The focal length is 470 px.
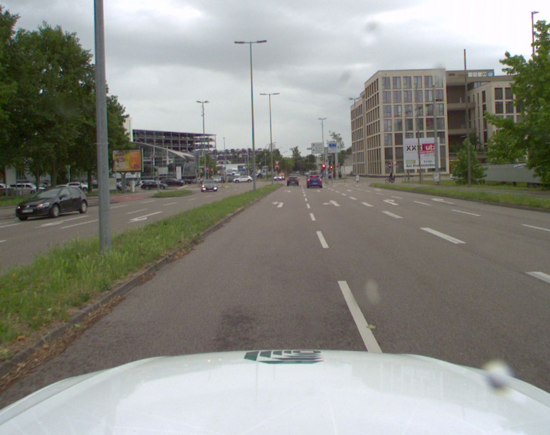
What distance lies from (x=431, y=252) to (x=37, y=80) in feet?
139

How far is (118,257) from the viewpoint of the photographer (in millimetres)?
7124

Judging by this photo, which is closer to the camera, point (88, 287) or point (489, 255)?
point (88, 287)

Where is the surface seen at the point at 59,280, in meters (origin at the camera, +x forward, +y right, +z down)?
(6.39, -2.89, 0.80)

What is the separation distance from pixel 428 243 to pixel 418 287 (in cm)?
416

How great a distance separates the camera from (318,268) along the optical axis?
7.80m

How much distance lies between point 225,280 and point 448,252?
4.48 meters

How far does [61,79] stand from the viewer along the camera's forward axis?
4577 cm

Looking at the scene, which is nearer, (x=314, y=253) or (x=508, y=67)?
(x=314, y=253)

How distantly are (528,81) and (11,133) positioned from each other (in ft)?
134

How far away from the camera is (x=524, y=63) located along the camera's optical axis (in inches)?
988

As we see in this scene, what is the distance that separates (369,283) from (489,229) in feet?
23.7

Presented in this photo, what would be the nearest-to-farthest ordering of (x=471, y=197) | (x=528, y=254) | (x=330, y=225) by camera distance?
1. (x=528, y=254)
2. (x=330, y=225)
3. (x=471, y=197)

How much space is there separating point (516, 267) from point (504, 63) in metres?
24.4

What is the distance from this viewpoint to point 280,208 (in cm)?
2246

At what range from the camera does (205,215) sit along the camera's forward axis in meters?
15.8

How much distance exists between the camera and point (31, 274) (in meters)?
6.83

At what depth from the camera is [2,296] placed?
584cm

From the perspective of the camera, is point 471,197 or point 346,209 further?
point 471,197

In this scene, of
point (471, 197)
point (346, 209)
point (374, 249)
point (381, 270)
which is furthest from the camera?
point (471, 197)

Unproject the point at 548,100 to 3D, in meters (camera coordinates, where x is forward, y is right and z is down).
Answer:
(25.42, 15.19, -6.43)

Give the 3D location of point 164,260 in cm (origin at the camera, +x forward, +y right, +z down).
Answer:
(833, -193, 73)

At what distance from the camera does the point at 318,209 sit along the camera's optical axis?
2089 cm
